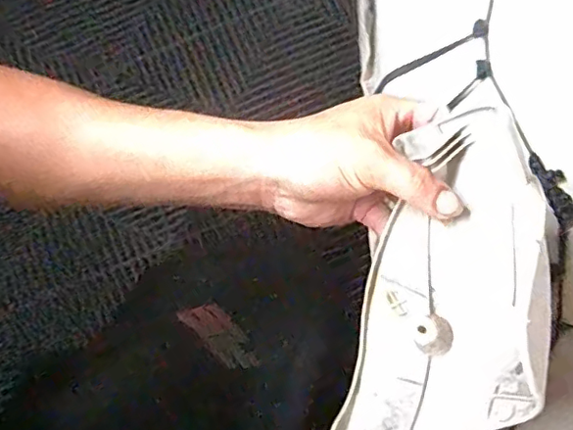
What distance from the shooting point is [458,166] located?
0.318 metres

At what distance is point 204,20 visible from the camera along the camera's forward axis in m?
0.873

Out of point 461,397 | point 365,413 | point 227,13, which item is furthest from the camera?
point 227,13

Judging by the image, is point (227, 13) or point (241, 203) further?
point (227, 13)

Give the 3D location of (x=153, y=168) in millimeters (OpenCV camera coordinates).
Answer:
(-77, -27, 342)

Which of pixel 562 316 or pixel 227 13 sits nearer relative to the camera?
pixel 562 316

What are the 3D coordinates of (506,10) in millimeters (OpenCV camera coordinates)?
(176, -165, 424)

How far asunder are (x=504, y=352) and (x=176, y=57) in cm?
73.7

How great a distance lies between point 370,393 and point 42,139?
0.237 metres

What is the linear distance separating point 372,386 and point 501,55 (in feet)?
0.915

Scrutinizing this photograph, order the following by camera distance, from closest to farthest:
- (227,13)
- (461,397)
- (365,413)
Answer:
1. (461,397)
2. (365,413)
3. (227,13)

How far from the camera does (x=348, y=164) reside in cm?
30.1

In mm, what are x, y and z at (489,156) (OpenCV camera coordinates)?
(117, -34, 309)

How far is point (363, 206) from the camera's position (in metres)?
0.353

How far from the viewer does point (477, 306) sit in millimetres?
305

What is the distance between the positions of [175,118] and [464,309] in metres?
0.204

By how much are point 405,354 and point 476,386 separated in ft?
0.151

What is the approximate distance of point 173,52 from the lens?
2.914 ft

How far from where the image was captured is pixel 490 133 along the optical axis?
0.305m

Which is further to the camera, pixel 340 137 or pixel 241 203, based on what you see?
pixel 241 203

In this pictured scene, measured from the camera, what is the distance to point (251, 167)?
1.071 ft

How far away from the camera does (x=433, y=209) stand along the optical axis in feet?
1.013

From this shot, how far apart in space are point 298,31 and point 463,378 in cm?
69.5
